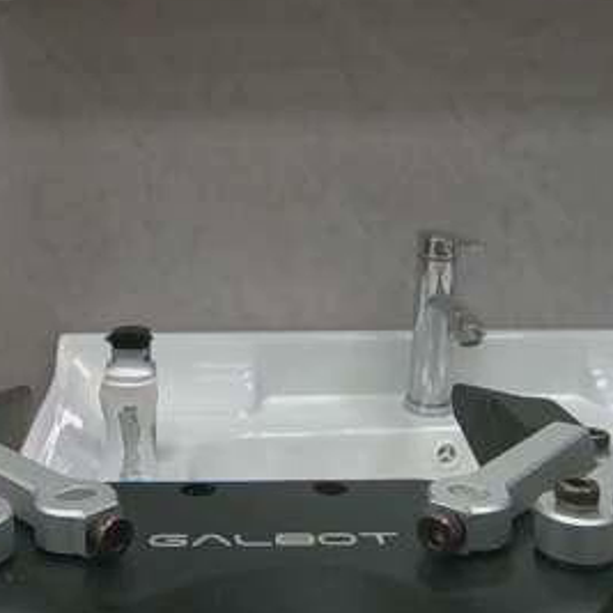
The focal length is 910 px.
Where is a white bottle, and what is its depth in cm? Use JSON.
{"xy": [129, 384], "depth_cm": 65.9}
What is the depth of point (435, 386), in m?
0.937
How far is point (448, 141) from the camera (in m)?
0.997
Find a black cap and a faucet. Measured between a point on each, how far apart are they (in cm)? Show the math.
Black cap: pixel (129, 338), depth ≈ 66.7 cm
Faucet: pixel (435, 327), depth ≈ 92.8 cm
Offset in the image plane ≈ 29.5 cm
Depth offset = 92.8 - 66.7 = 26.1 cm
Straight-line distance = √(offset in the image plane² + depth offset²) = √(29.5² + 26.1²) = 39.4 cm
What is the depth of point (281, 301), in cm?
100.8
